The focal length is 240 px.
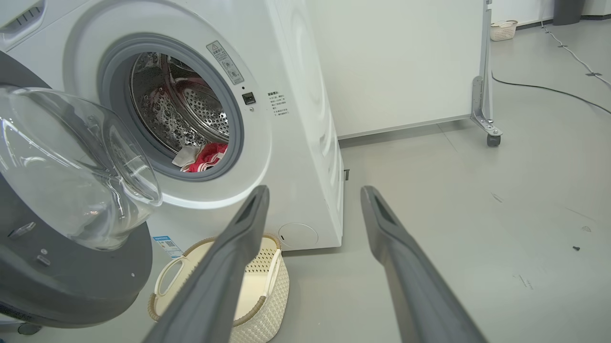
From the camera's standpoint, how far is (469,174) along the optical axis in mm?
820

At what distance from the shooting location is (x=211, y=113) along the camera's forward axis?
75.1 centimetres

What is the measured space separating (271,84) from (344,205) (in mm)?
548

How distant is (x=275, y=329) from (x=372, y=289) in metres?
0.245

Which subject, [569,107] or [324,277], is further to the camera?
[569,107]

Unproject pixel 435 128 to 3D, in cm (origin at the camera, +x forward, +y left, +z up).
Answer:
(115.1, -64.2, 29.2)

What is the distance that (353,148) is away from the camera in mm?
1202

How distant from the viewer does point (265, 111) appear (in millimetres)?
463

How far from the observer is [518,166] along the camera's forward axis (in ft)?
2.586

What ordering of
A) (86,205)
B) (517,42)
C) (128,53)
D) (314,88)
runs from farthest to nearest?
(517,42) → (314,88) → (128,53) → (86,205)

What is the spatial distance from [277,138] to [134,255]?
0.338 metres

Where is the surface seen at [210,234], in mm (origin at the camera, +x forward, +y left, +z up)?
(696, 275, -138)

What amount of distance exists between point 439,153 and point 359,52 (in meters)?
0.519

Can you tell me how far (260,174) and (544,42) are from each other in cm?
262.6

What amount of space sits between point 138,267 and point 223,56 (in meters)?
0.402

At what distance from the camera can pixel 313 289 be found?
617mm

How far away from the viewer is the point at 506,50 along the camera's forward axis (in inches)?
73.04

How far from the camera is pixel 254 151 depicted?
20.81 inches

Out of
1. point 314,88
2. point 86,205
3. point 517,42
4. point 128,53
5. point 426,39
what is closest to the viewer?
point 86,205

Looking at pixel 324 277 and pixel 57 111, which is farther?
pixel 324 277

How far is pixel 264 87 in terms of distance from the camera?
1.404 ft

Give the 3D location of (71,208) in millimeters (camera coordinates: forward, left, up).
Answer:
(304, 307, -28)

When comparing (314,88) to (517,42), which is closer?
(314,88)
